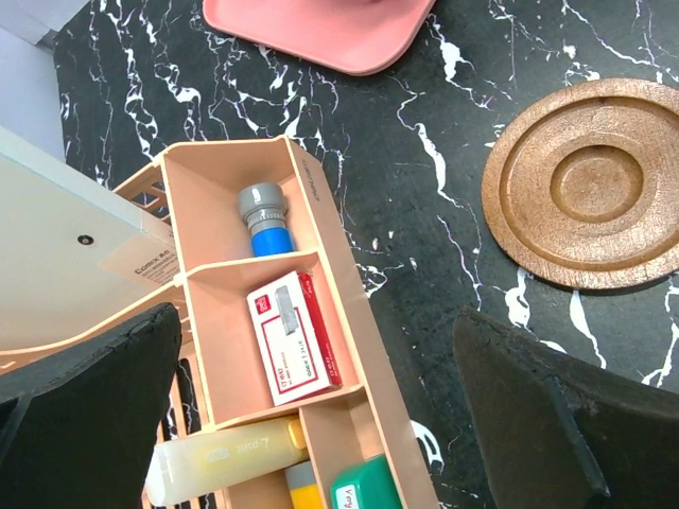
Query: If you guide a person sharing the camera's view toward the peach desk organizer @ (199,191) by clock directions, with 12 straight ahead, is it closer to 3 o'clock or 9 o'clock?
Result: 9 o'clock
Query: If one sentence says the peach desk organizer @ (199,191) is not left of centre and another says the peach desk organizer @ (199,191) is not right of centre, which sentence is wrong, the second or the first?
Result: The first
